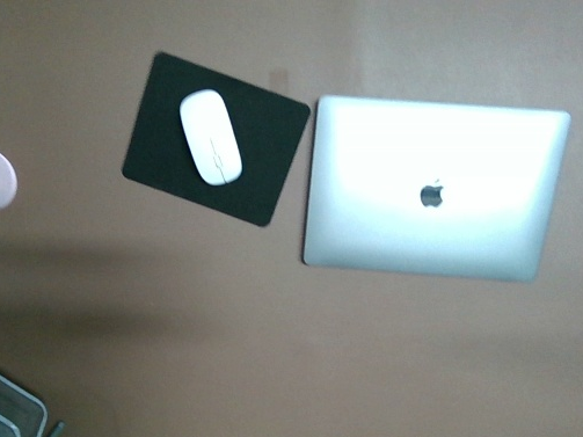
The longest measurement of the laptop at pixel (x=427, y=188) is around 30.0 cm.
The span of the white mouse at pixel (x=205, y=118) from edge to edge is 5.7 cm.
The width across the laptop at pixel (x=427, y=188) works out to 21.0 cm.
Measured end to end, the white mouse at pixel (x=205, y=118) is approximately 11.3 cm.
